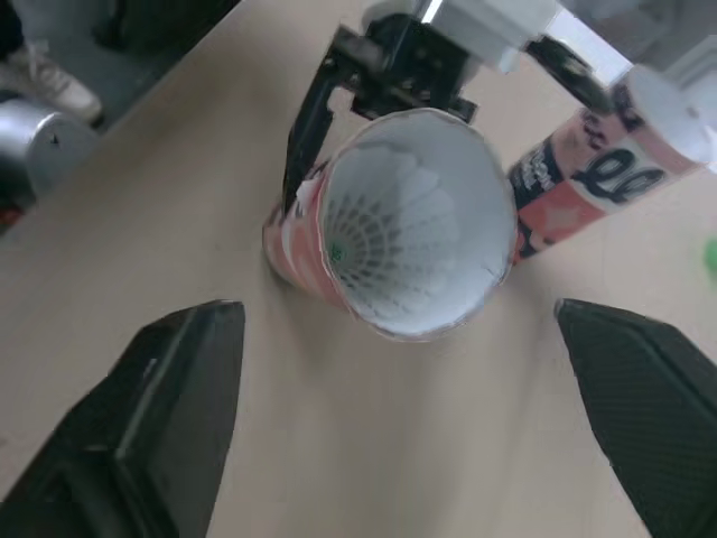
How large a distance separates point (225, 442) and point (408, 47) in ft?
0.555

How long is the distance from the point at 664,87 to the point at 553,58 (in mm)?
128

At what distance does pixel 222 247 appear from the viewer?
24.4 cm

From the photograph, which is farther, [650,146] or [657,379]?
[650,146]

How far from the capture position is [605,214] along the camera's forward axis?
28.2cm

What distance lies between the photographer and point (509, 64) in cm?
16.1

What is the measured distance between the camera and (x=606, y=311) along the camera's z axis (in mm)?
86

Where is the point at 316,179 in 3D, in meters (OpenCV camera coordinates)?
(-0.015, -0.031, 0.145)

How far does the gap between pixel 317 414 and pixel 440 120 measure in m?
0.164

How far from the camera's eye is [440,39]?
0.607ft

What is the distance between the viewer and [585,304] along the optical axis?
0.093 m

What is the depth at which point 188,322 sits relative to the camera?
7.3 cm

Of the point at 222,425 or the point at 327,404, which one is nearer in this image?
the point at 222,425

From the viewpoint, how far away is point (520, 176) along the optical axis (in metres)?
0.305

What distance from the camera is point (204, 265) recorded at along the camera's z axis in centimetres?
23.6

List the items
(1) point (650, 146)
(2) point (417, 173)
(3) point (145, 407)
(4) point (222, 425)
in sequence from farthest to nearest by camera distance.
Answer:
(1) point (650, 146), (2) point (417, 173), (4) point (222, 425), (3) point (145, 407)

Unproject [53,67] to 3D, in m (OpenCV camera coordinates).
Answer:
(-0.722, -0.481, 1.015)

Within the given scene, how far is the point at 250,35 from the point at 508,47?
23.4 centimetres

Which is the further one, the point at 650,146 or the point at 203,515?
the point at 650,146

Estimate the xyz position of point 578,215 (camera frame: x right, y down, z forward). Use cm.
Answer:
(14.2, -3.7, 28.5)

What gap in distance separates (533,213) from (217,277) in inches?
8.32

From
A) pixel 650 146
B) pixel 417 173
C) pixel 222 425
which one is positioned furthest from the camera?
pixel 650 146
